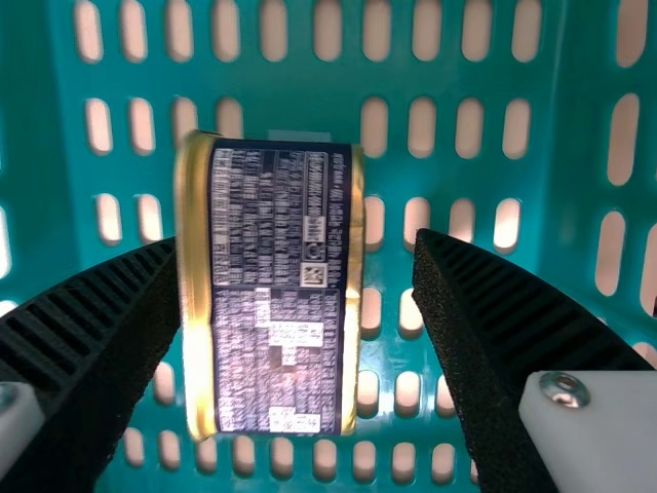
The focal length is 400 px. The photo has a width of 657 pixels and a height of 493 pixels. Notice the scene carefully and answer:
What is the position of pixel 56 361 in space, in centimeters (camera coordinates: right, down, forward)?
(-5.4, 2.4, 7.8)

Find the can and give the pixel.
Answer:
(278,289)

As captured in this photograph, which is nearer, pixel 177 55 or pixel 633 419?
pixel 633 419

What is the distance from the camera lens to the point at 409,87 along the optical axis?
15.3 cm

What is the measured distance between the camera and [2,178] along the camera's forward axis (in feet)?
0.452

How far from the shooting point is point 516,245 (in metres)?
0.165

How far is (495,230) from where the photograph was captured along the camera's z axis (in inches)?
6.45

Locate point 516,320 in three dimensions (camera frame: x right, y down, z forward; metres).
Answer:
(0.041, 0.018, 0.087)

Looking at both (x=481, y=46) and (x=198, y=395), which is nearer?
(x=198, y=395)

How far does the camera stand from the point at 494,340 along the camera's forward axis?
0.274 feet

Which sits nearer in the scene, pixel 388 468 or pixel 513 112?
pixel 513 112

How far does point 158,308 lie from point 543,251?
14.3 cm

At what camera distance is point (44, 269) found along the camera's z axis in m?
0.156

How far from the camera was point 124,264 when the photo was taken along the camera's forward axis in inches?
4.42

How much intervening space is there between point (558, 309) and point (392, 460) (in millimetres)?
134

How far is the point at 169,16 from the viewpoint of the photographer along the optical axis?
5.94 inches

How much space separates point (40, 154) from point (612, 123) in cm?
20.3

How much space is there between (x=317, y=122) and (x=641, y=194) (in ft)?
0.360
